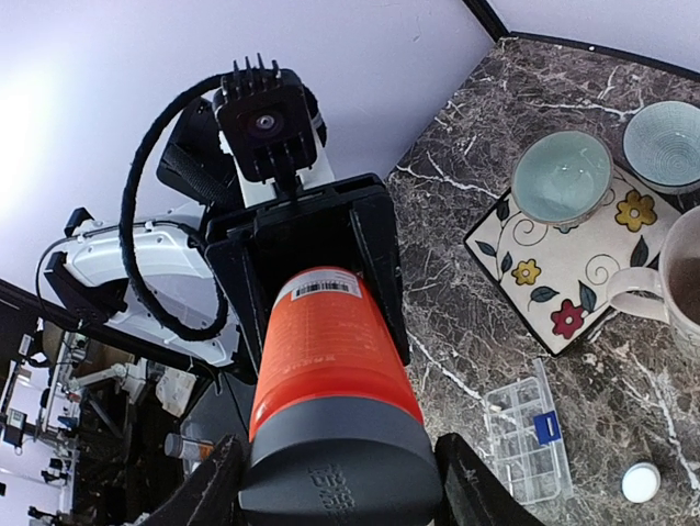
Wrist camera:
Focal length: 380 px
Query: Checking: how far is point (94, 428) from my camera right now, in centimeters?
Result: 283.3 centimeters
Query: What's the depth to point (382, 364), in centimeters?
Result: 10.4 centimeters
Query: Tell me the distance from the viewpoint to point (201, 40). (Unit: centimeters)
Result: 50.2 centimeters
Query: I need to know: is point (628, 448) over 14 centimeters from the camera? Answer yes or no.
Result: Yes
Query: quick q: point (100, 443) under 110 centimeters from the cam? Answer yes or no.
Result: No
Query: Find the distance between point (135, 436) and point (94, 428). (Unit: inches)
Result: 38.3 inches
